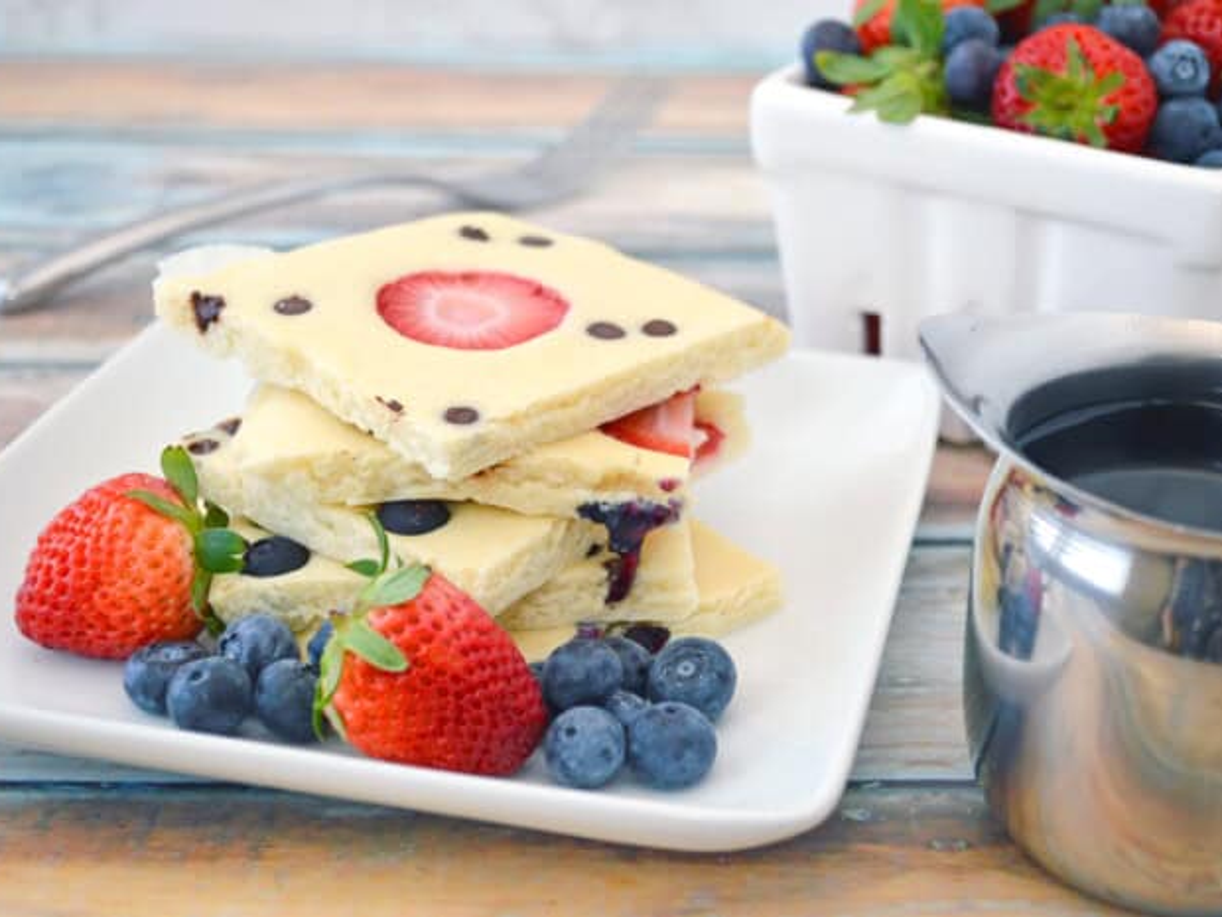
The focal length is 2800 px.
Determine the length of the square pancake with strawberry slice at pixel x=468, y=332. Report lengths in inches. Roughly 4.4 inches
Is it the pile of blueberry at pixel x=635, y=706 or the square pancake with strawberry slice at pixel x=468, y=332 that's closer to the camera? The pile of blueberry
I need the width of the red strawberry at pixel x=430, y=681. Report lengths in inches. Roughly 1.0 inches
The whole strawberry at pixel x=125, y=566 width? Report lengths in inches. Roughly 1.1 inches
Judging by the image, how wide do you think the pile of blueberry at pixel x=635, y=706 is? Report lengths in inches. Roughly 1.1 inches
